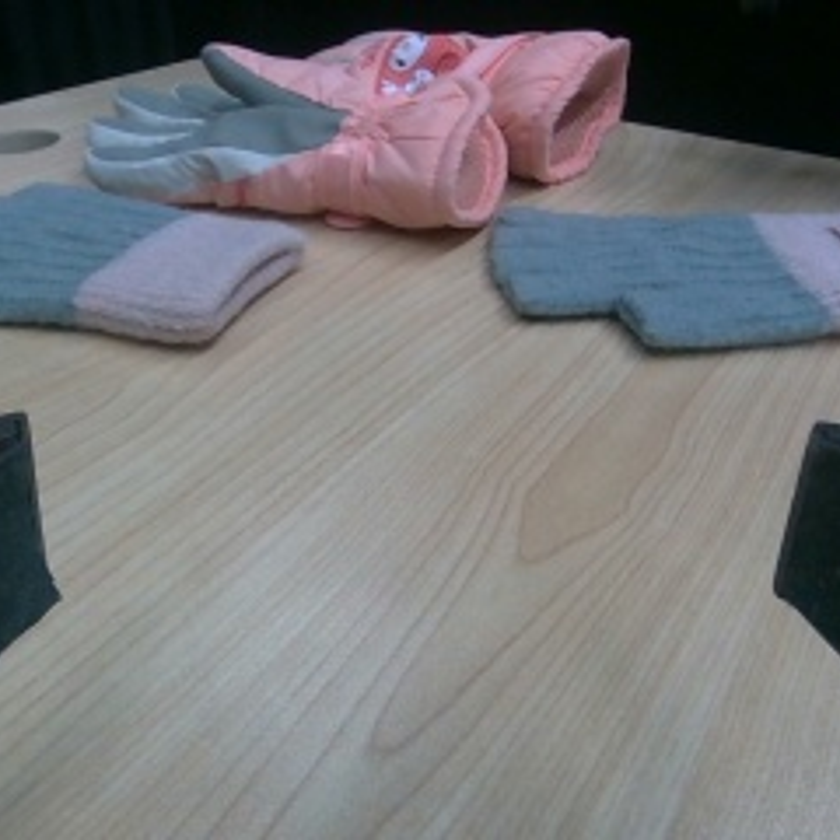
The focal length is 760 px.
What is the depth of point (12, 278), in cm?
27.1
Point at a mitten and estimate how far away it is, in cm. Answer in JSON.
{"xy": [712, 281], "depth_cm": 26.7}
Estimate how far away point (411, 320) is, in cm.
26.4
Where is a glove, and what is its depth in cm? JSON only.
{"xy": [393, 162], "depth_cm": 29.6}
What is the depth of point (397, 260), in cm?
30.5
